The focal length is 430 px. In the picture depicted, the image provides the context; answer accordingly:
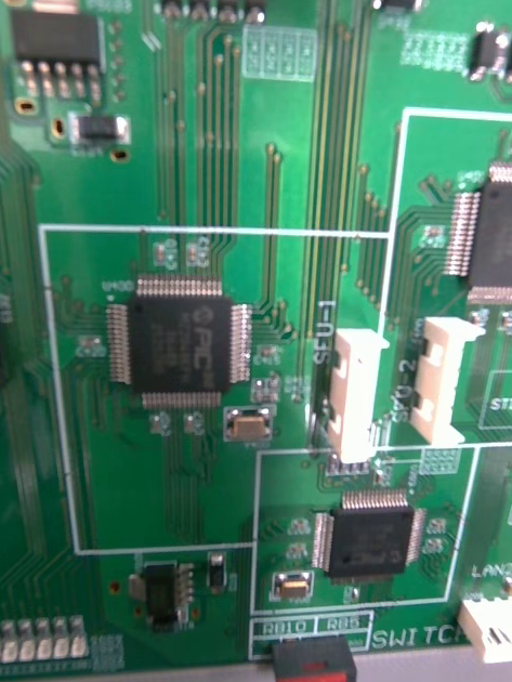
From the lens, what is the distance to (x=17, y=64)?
3.4cm

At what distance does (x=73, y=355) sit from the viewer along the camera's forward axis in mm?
41

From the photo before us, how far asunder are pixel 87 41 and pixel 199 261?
0.02m

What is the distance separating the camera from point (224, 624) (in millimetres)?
53

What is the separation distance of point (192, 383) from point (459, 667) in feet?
0.19

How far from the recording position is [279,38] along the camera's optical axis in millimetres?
36

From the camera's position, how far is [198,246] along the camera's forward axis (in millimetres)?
40

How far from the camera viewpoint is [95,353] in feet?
0.14

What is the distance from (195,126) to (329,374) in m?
0.03

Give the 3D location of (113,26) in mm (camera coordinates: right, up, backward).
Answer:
(-12, 26, -34)

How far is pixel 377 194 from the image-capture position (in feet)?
0.13

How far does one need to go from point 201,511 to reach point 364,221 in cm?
3.6

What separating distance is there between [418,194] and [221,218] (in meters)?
0.02

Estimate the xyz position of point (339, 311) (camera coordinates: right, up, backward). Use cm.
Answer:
(0.8, 0.3, -4.3)

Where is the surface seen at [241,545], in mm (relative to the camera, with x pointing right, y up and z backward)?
(-2, -24, -50)

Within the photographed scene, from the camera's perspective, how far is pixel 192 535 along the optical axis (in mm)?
49

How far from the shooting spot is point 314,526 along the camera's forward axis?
51mm

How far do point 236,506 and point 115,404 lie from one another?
0.02 meters
